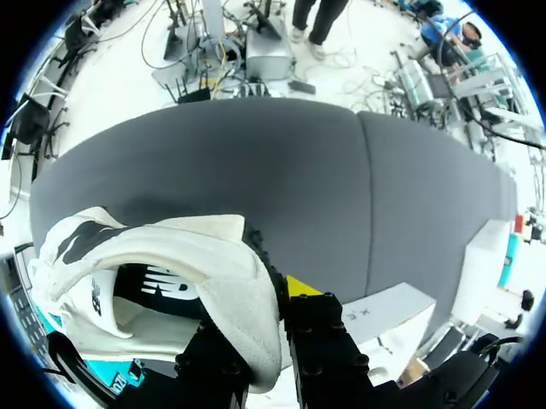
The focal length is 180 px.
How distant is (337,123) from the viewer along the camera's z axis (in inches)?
10.29

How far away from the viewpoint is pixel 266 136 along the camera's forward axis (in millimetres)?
252

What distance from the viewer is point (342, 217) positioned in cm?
27.0

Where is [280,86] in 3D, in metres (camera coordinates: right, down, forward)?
(0.033, -0.711, 0.863)

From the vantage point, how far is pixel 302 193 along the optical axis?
0.261 m

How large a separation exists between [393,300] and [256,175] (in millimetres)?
332

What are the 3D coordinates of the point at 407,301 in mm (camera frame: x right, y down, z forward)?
(247, 170, 235)

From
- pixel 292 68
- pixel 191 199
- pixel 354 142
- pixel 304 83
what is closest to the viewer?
pixel 191 199

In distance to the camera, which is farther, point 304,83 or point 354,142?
point 304,83

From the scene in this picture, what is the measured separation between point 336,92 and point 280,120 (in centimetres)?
111.6

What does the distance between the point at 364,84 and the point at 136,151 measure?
1519mm

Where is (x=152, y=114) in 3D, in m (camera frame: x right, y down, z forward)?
(-0.214, -0.167, 0.229)

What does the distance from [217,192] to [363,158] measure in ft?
0.792

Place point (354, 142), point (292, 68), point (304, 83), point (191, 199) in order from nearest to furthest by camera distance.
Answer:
point (191, 199)
point (354, 142)
point (292, 68)
point (304, 83)

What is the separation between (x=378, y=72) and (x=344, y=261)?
5.563ft

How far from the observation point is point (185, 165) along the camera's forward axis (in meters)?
0.242

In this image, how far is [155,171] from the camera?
237mm

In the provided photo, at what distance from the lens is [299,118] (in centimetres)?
25.5

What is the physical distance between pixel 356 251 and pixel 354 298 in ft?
0.315

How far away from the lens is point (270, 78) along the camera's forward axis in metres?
0.844

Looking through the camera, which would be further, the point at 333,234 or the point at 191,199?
the point at 333,234

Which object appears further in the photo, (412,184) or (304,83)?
(304,83)

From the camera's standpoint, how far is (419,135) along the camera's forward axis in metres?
0.282
